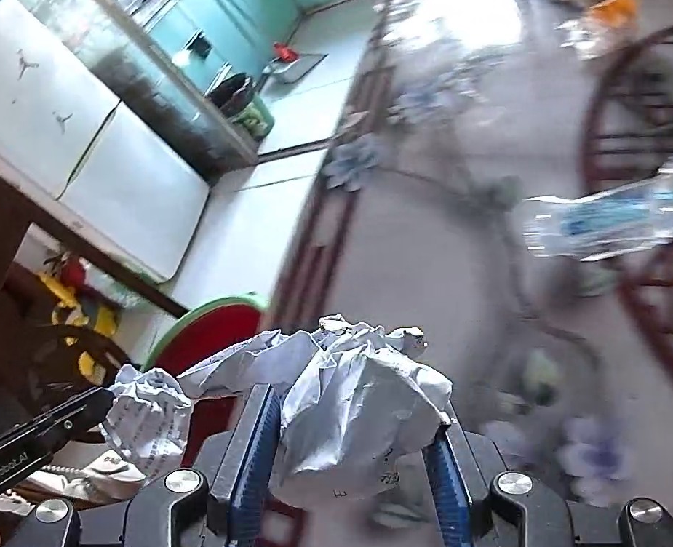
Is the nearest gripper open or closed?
It is partly open, with its jaws around something.
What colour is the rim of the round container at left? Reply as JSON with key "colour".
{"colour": "green"}
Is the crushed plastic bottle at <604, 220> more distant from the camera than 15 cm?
yes
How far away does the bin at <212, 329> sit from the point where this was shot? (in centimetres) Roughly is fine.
55
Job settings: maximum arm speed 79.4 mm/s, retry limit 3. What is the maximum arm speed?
The maximum arm speed is 79.4 mm/s.
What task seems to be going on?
Clearing rubbish off a table
